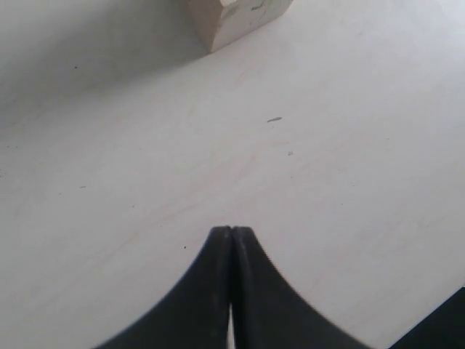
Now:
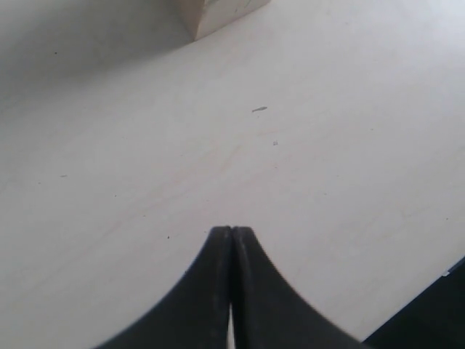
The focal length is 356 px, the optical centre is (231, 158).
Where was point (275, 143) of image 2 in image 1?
[290, 153]
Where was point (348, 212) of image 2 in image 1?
[365, 223]
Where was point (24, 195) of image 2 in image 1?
[44, 206]
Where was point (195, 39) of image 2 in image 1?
[210, 52]
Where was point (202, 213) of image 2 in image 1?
[218, 223]
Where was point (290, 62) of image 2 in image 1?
[304, 72]
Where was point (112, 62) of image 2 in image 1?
[129, 76]
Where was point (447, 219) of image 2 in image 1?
out of view
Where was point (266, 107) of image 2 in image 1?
[281, 118]
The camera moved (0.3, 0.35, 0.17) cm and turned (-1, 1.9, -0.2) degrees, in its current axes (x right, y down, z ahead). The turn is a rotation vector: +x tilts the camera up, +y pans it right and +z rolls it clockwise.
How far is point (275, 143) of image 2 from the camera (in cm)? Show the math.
Same point in image 1: (290, 153)
Lens distortion: small
Without the rotation = (290, 153) rotated by (1, -1.9, 0.2) degrees = (278, 147)
Disparity in y = 147 - 143 = 4 px, too small to triangulate
Depth by eye ≈ 30.4 cm
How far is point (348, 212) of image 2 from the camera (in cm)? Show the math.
Same point in image 1: (365, 223)
Lens distortion: small
Without the rotation = (365, 223) rotated by (1, -1.9, 0.2) degrees = (351, 216)
Disparity in y = 216 - 212 = 4 px, too small to triangulate
Depth by eye ≈ 31.1 cm
